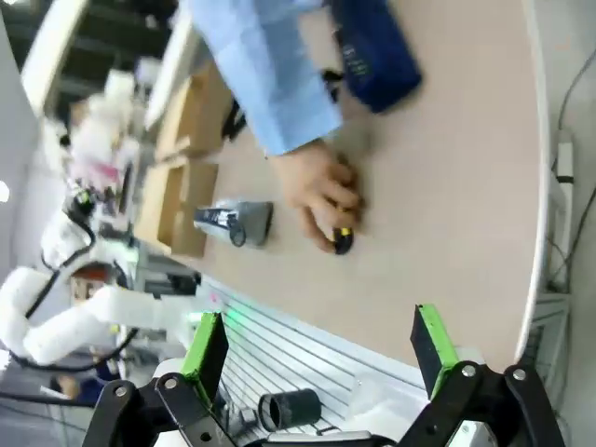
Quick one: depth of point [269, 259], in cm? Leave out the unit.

58.6

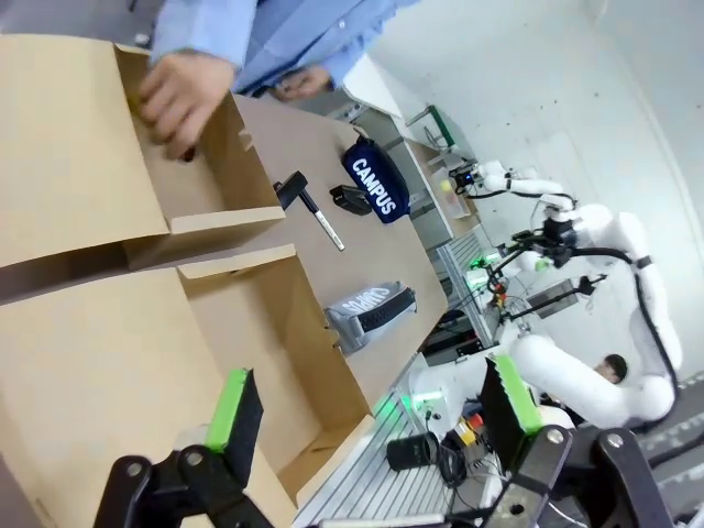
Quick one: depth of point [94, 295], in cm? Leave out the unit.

23.6

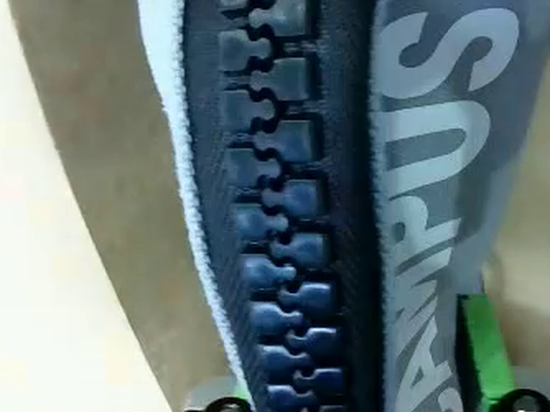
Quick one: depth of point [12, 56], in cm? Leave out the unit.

11.1

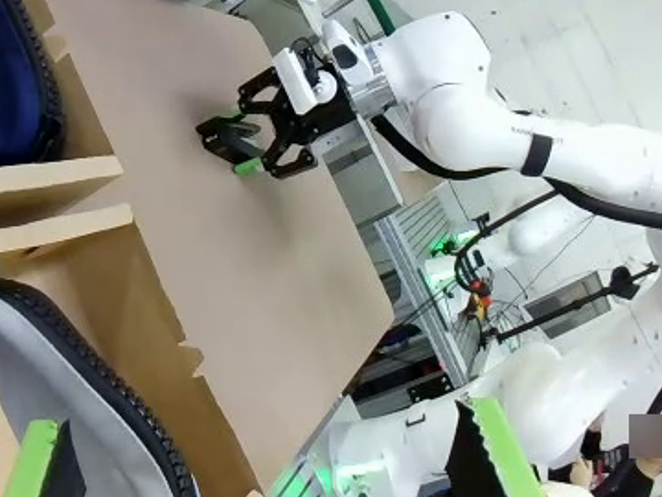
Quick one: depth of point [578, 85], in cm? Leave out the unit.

331.7

